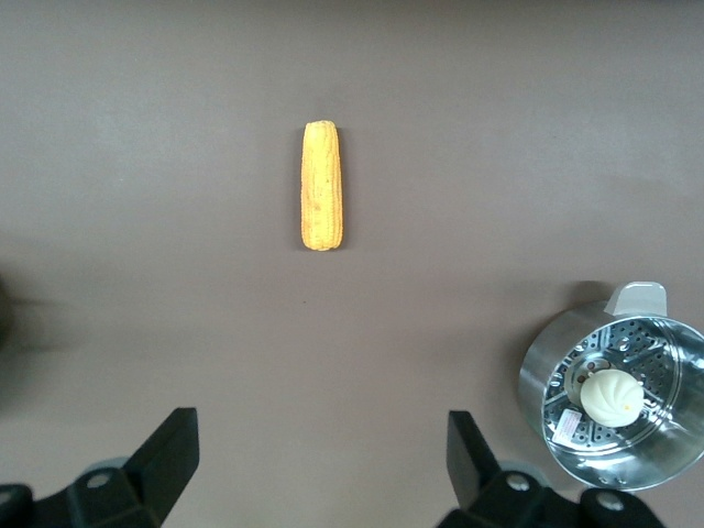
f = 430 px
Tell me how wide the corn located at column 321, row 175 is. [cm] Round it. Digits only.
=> 5
